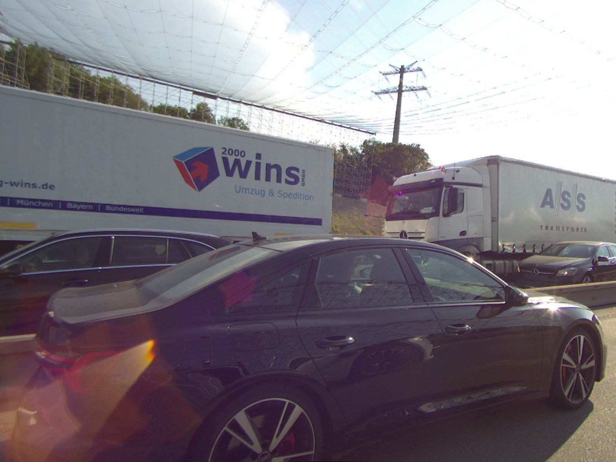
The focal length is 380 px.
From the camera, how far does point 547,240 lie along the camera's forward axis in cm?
1346

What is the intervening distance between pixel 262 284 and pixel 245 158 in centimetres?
582

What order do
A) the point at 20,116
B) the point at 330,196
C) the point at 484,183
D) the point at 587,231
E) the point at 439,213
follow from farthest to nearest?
1. the point at 587,231
2. the point at 484,183
3. the point at 439,213
4. the point at 330,196
5. the point at 20,116

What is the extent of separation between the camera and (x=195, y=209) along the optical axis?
7.99 m

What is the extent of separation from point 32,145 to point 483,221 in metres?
11.4

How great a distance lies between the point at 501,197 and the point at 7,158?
12.6 m

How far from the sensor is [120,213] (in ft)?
24.1

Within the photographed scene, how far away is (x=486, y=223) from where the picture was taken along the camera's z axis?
1174 cm

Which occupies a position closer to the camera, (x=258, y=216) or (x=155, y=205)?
(x=155, y=205)

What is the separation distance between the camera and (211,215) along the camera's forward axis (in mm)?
8177

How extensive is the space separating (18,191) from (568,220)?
16687 millimetres

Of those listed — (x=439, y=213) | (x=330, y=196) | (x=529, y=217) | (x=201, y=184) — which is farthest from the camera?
(x=529, y=217)

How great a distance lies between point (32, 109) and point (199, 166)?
2.83 meters

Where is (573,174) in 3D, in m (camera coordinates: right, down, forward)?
(10.53, -2.17, 14.50)

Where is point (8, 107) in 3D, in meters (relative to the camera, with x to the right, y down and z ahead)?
(-4.94, -1.97, 6.57)

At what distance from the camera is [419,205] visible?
36.2ft

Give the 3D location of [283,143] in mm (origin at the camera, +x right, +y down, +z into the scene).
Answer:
(-552, -1979, 8929)

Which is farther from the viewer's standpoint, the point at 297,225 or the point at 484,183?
the point at 484,183

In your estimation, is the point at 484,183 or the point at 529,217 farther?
the point at 529,217

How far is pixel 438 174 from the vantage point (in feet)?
36.0

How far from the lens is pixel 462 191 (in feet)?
37.1

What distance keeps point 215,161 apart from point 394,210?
20.0ft

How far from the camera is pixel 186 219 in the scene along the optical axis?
26.0 feet
